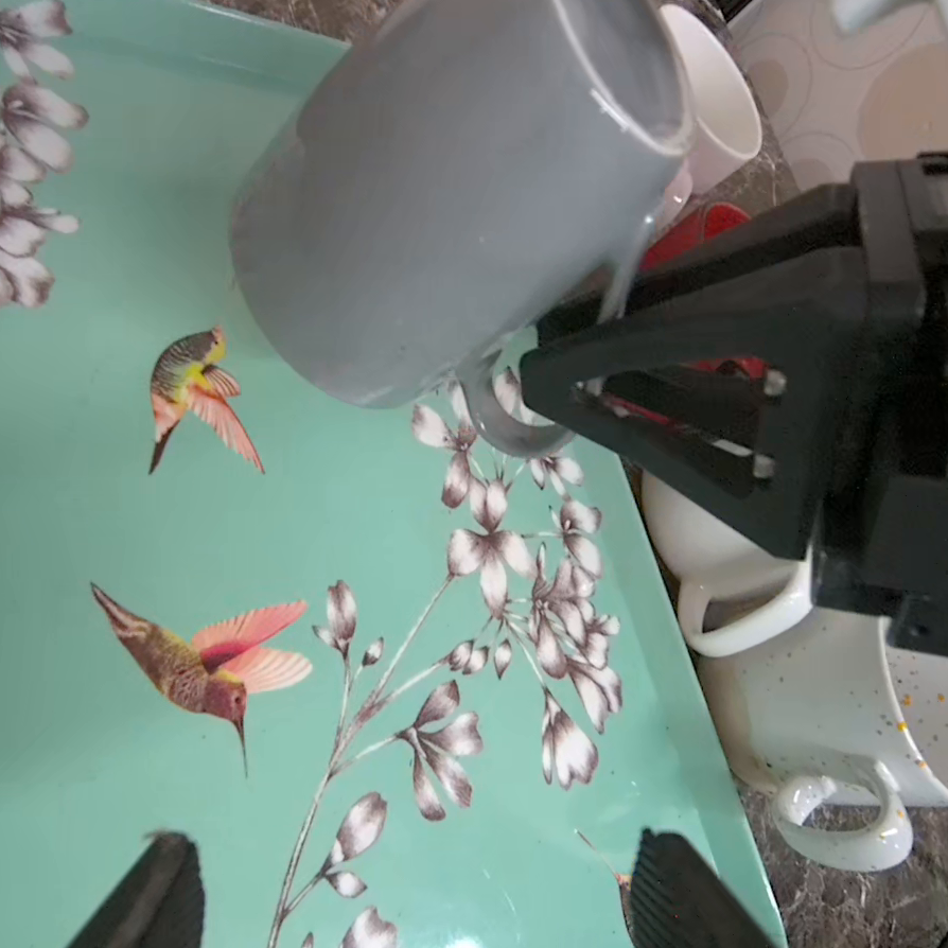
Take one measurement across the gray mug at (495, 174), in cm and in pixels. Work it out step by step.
Physical span ≈ 8.7 cm
Opposite edges: (311, 95), (648, 241)
Span in the image = √((648 - 311)² + (241 - 95)²) = 367 px
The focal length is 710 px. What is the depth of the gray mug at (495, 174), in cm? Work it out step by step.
Depth = focal length × physical span / span in the image = 710 × 8.7 / 367 = 16.8 cm
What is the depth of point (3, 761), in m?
0.185
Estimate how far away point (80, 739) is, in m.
0.196
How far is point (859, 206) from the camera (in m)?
0.158
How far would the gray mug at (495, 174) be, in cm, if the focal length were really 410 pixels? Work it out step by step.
Depth = focal length × physical span / span in the image = 410 × 8.7 / 367 = 9.7 cm
